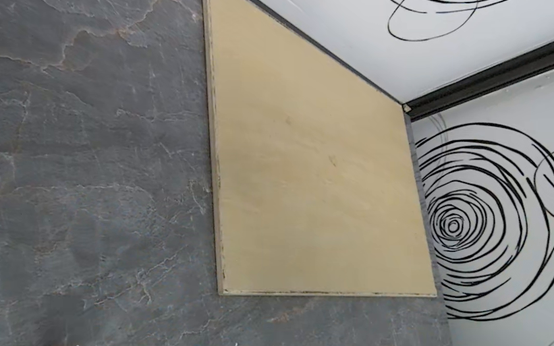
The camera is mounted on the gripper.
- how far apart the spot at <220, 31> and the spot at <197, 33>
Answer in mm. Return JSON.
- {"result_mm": 27}
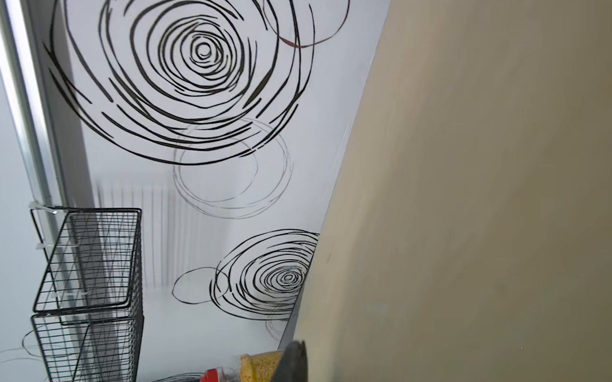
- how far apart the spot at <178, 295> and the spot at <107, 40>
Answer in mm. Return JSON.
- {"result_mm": 497}
